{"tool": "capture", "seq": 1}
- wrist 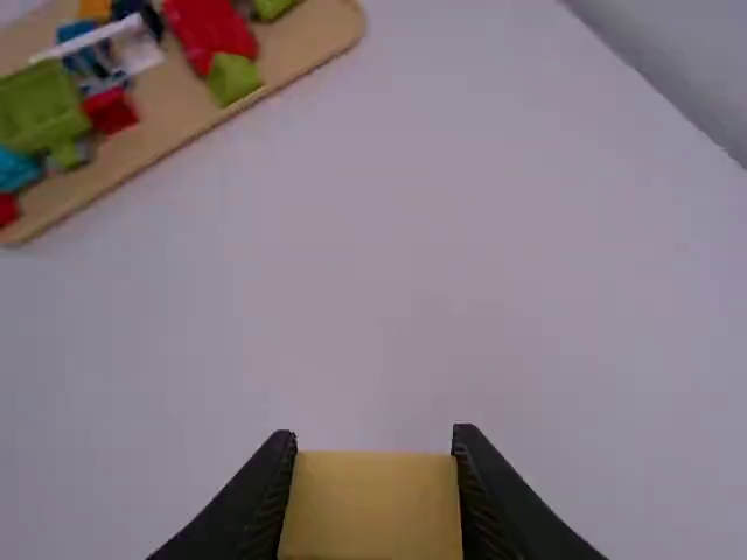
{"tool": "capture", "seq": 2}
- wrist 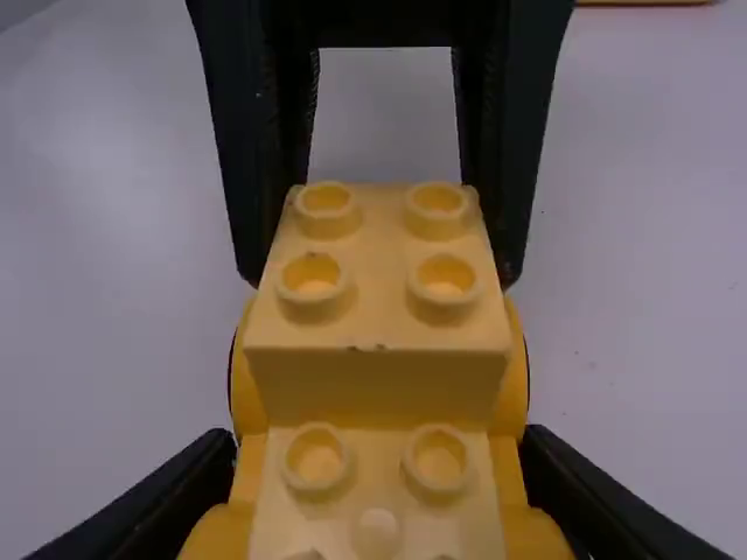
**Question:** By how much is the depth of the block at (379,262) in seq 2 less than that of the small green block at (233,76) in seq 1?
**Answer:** 307 mm

